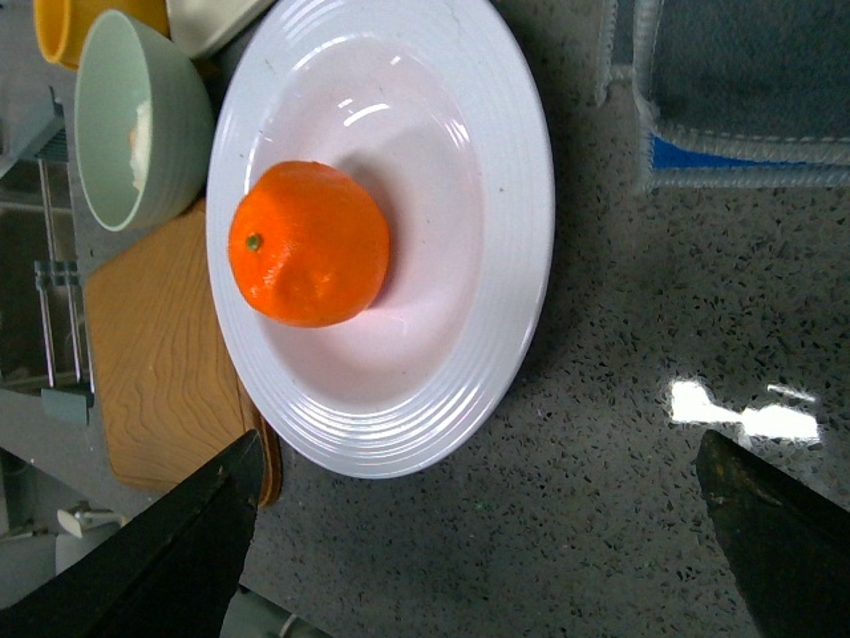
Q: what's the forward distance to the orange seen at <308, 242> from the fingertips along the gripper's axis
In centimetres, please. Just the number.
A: 13
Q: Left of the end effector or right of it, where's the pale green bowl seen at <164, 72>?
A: left
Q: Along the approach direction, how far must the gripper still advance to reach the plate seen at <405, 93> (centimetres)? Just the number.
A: 17
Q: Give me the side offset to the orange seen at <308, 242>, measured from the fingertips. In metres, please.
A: left by 0.06
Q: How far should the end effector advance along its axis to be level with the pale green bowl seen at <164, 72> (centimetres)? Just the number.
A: 26
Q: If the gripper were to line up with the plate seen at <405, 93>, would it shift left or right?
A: left
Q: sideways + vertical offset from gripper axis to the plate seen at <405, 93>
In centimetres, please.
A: left by 2 and up by 4
